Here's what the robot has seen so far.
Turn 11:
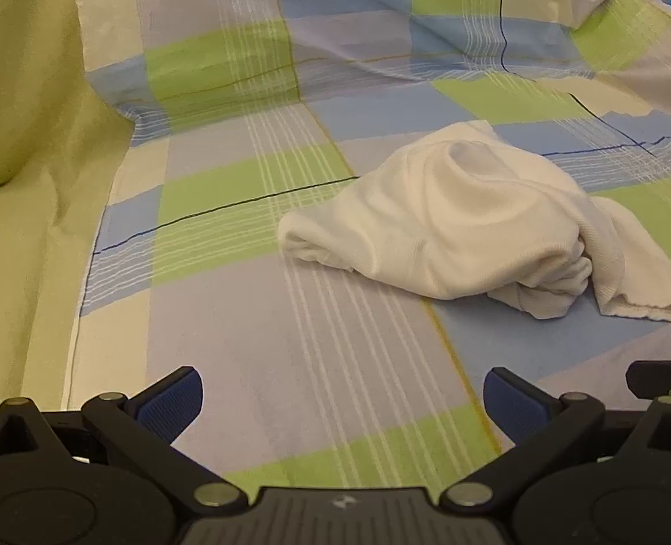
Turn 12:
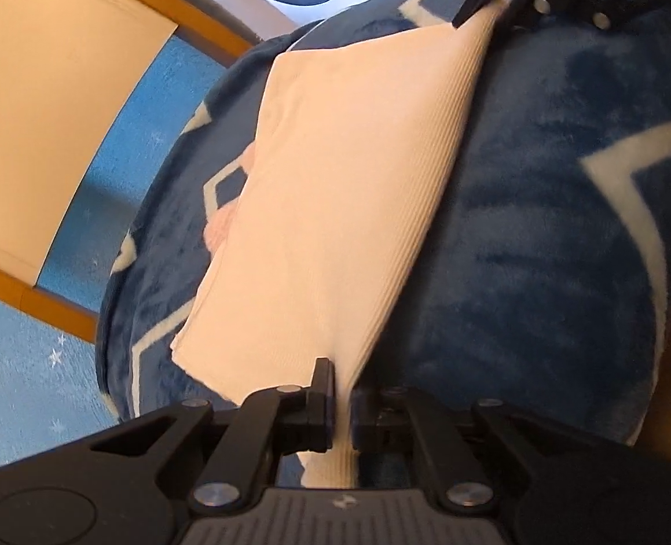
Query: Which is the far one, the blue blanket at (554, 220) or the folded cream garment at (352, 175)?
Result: Of the blue blanket at (554, 220) and the folded cream garment at (352, 175), the one sitting further away is the folded cream garment.
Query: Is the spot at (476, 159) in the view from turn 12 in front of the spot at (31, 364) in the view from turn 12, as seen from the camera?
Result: yes
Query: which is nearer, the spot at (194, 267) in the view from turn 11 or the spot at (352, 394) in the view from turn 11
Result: Weighing the spot at (194, 267) in the view from turn 11 against the spot at (352, 394) in the view from turn 11 for camera distance, the nearer is the spot at (352, 394) in the view from turn 11.
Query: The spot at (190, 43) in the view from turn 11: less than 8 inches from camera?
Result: no
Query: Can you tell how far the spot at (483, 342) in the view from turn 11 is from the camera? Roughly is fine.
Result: The distance between the camera and the spot at (483, 342) in the view from turn 11 comes out to 9 inches.
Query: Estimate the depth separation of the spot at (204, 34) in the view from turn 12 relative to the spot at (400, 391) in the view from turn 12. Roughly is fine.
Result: The spot at (204, 34) in the view from turn 12 is more remote from the camera than the spot at (400, 391) in the view from turn 12 by 10 inches.
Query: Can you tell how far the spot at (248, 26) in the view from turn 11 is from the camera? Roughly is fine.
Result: From the lens, the spot at (248, 26) in the view from turn 11 is about 17 inches away.
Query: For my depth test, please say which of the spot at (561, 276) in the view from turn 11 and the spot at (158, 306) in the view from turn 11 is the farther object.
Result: Of the spot at (561, 276) in the view from turn 11 and the spot at (158, 306) in the view from turn 11, the one sitting further away is the spot at (158, 306) in the view from turn 11.
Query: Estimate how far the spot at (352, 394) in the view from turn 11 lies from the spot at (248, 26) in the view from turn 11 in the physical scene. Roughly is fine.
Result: The segment joining the spot at (248, 26) in the view from turn 11 and the spot at (352, 394) in the view from turn 11 has a length of 16 inches.
